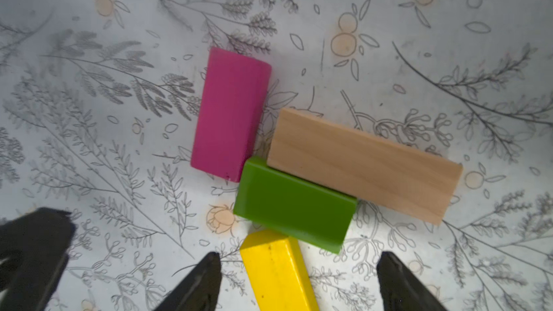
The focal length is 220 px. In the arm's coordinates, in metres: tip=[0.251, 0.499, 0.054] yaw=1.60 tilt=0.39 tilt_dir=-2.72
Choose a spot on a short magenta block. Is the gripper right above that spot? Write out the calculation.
Short magenta block: at (231, 116)
Spot straight below the gripper: (307, 235)
Error right in the image ≈ -0.039 m
Error up in the image ≈ 0.058 m
Image right, in the arm's axes = (cos(yaw), sin(yaw)) = (cos(1.60), sin(1.60)) = (-0.029, 1.000)
Image up, in the arm's axes = (-sin(yaw), cos(yaw)) = (-1.000, -0.029)
Move = error right × image right + error up × image up = -0.039 × (-0.029, 1.000) + 0.058 × (-1.000, -0.029) = (-0.057, -0.041) m
Target = tip + move = (0.251, 0.499) + (-0.057, -0.041) = (0.194, 0.458) m
Length of the move = √((-0.057)² + (-0.041)²) = 0.070 m
Lined up (within 0.02 m)? 0.070 ≥ 0.02, so no
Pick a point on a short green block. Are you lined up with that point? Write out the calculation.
Short green block: at (294, 205)
Spot straight below the gripper: (307, 235)
Error right in the image ≈ -0.008 m
Error up in the image ≈ 0.015 m
Image right, in the arm's axes = (cos(yaw), sin(yaw)) = (cos(1.60), sin(1.60)) = (-0.029, 1.000)
Image up, in the arm's axes = (-sin(yaw), cos(yaw)) = (-1.000, -0.029)
Move = error right × image right + error up × image up = -0.008 × (-0.029, 1.000) + 0.015 × (-1.000, -0.029) = (-0.015, -0.008) m
Target = tip + move = (0.251, 0.499) + (-0.015, -0.008) = (0.236, 0.491) m
Length of the move = √((-0.015)² + (-0.008)²) = 0.017 m
Lined up (within 0.02 m)? 0.017 < 0.02, so yes
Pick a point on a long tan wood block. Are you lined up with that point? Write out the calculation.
Long tan wood block: at (363, 165)
Spot straight below the gripper: (307, 235)
Error right in the image ≈ 0.027 m
Error up in the image ≈ 0.036 m
Image right, in the arm's axes = (cos(yaw), sin(yaw)) = (cos(1.60), sin(1.60)) = (-0.029, 1.000)
Image up, in the arm's axes = (-sin(yaw), cos(yaw)) = (-1.000, -0.029)
Move = error right × image right + error up × image up = 0.027 × (-0.029, 1.000) + 0.036 × (-1.000, -0.029) = (-0.037, 0.026) m
Target = tip + move = (0.251, 0.499) + (-0.037, 0.026) = (0.214, 0.525) m
Length of the move = √((-0.037)² + 0.026²) = 0.045 m
Lined up (within 0.02 m)? 0.045 ≥ 0.02, so no
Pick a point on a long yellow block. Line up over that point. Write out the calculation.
Long yellow block: at (282, 282)
Spot straight below the gripper: (307, 235)
Error right in the image ≈ -0.014 m
Error up in the image ≈ -0.027 m
Image right, in the arm's axes = (cos(yaw), sin(yaw)) = (cos(1.60), sin(1.60)) = (-0.029, 1.000)
Image up, in the arm's axes = (-sin(yaw), cos(yaw)) = (-1.000, -0.029)
Move = error right × image right + error up × image up = -0.014 × (-0.029, 1.000) + (-0.027) × (-1.000, -0.029) = (0.027, -0.013) m
Target = tip + move = (0.251, 0.499) + (0.027, -0.013) = (0.278, 0.486) m
Length of the move = √(0.027² + (-0.013)²) = 0.030 m
Lined up to begin with (within 0.02 m)? 0.030 ≥ 0.02, so no
